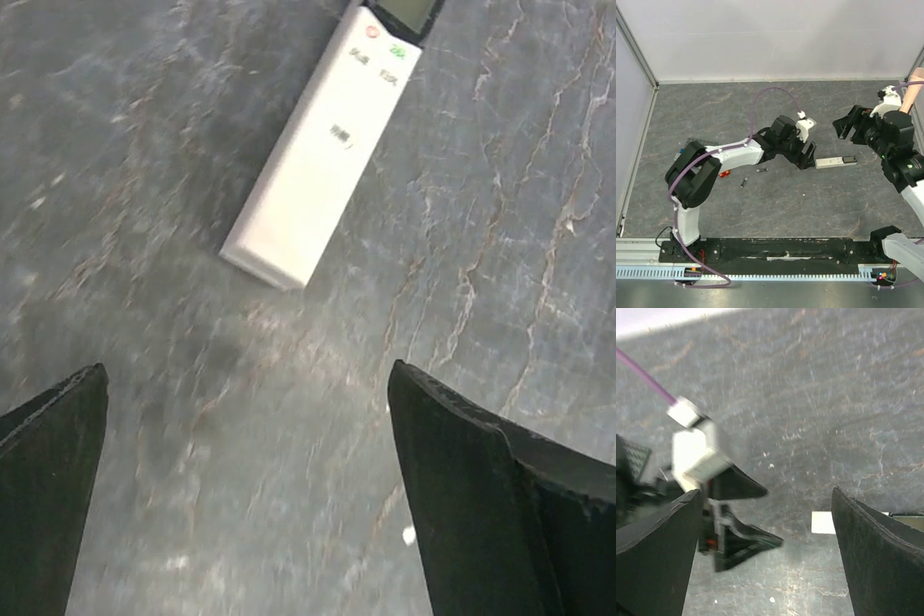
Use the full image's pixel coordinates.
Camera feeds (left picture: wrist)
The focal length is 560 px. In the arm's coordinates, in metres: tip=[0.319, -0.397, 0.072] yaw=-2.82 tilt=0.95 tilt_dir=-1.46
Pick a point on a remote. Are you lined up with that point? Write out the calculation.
Remote: pixel (321, 148)
Spot straight below the gripper: (206, 369)
Gap right in the picture ≈ 0.034 m
Gap up in the picture ≈ 0.076 m
Picture right, in the arm's axes = (cos(yaw), sin(yaw)) = (cos(-2.82), sin(-2.82)) = (-0.949, -0.316)
Picture up, in the arm's axes = (-sin(yaw), cos(yaw)) = (0.316, -0.949)
Move = gap right * picture right + gap up * picture up = 0.034 * (-0.949, -0.316) + 0.076 * (0.316, -0.949) = (-0.008, -0.083) m
Goal = tip + move = (0.319, -0.397) + (-0.008, -0.083) = (0.311, -0.480) m
Length of the move = sqrt((-0.008)^2 + (-0.083)^2) = 0.083 m
Lined up (within 0.02 m)? 0.083 >= 0.02, so no
